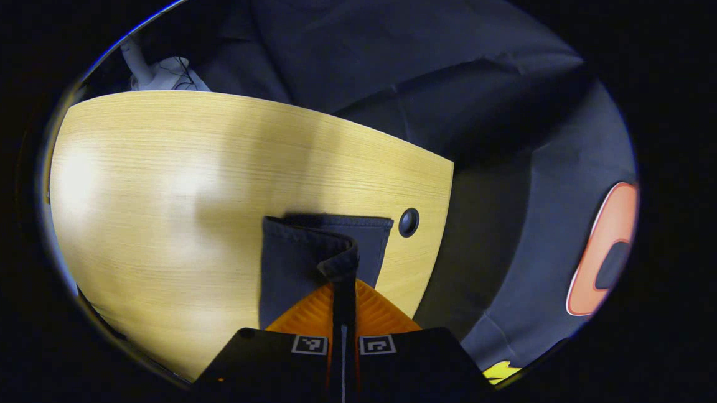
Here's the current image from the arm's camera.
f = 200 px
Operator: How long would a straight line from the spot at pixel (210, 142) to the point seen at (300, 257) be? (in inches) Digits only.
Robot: 6.7
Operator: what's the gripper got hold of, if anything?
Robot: a piece of dark fabric
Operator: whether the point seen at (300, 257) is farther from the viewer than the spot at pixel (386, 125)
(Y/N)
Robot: N
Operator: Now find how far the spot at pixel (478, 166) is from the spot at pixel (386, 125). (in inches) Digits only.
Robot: 12.7
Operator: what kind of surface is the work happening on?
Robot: It's a light wood-grain tabletop.
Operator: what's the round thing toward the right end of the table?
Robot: It's a dark round hole or grommet set into the tabletop.
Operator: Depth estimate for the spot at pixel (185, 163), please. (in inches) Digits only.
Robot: 5.6
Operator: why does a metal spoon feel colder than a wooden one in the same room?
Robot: Metal conducts heat away from your hand faster than wood does.
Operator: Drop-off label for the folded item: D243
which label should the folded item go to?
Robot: D243
